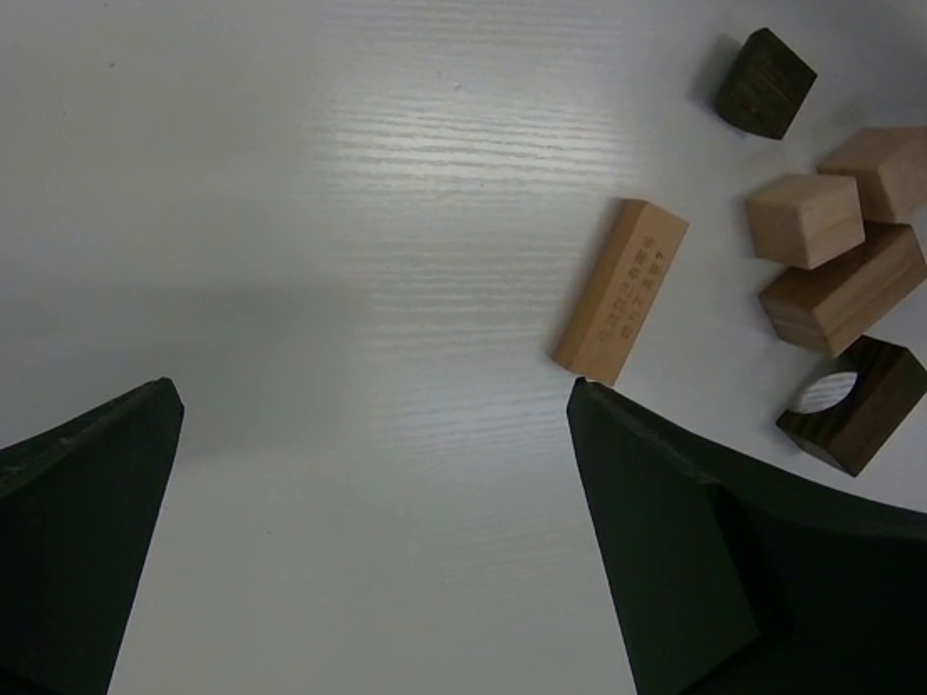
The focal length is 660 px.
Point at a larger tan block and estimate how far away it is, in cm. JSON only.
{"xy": [887, 161], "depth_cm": 26.9}
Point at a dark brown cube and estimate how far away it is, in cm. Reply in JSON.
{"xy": [768, 82], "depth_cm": 25.7}
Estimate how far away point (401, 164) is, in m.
0.24
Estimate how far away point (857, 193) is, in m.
0.28
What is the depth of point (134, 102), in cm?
21.4
